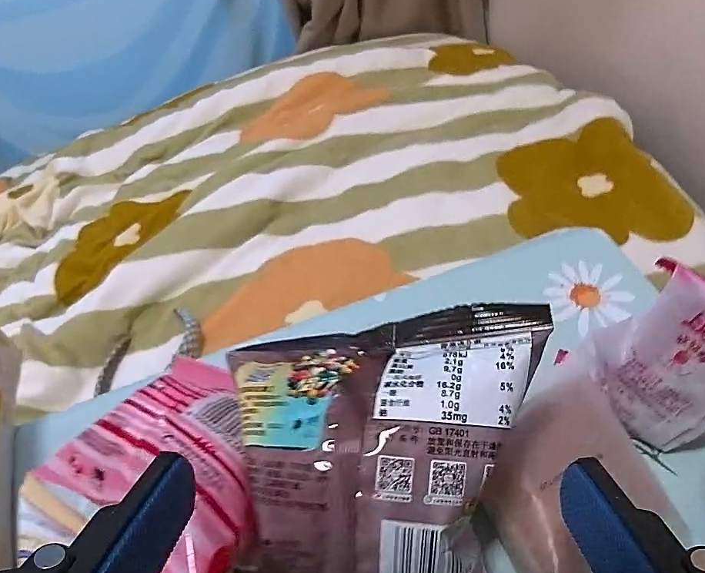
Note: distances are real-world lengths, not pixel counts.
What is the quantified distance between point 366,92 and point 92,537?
0.917m

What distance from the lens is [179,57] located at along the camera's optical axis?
1235 mm

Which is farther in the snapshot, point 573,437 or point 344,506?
point 573,437

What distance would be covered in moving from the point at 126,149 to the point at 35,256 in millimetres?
307

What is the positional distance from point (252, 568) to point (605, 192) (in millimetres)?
618

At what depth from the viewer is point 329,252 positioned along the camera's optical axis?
0.600 metres

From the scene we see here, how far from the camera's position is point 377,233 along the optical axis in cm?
61.1

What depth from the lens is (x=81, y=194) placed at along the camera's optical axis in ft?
2.794

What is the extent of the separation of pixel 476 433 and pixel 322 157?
0.669 m

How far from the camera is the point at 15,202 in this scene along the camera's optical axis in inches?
32.05

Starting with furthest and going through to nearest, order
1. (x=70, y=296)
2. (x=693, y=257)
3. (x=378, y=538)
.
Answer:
(x=70, y=296) > (x=693, y=257) > (x=378, y=538)

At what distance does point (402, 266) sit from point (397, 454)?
44.6 cm

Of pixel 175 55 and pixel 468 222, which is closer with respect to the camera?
pixel 468 222

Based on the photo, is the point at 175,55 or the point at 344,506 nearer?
the point at 344,506

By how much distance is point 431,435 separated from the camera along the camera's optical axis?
12.8 centimetres

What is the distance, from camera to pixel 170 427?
162 millimetres

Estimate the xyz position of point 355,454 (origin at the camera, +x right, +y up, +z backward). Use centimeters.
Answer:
(0.0, -4.8, -13.0)

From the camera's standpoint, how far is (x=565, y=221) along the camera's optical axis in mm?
557

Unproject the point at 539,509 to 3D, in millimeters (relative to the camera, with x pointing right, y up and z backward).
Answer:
(70, -82, -153)

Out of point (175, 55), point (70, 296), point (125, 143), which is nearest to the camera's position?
point (70, 296)

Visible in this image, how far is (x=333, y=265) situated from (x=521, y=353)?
457 millimetres

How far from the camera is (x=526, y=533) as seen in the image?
150 millimetres

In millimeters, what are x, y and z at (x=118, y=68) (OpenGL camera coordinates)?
(-702, 666, -1188)
